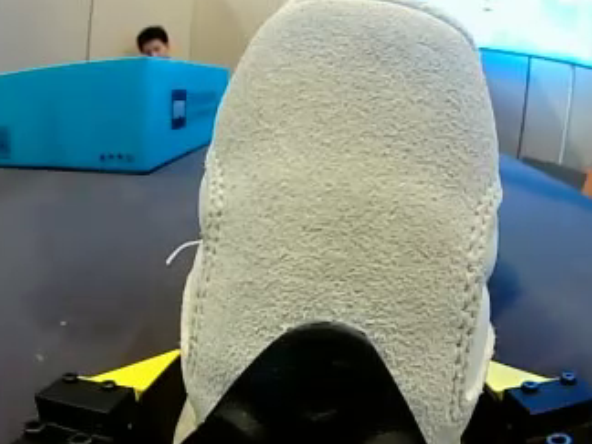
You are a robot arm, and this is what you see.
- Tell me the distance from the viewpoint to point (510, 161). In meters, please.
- 0.724m
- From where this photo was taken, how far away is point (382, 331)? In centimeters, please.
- 6.3cm
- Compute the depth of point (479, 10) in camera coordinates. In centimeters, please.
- 162.4cm
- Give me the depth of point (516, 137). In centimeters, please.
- 198.2cm
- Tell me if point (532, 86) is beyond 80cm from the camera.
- Yes
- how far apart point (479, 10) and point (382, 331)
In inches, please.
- 84.0in
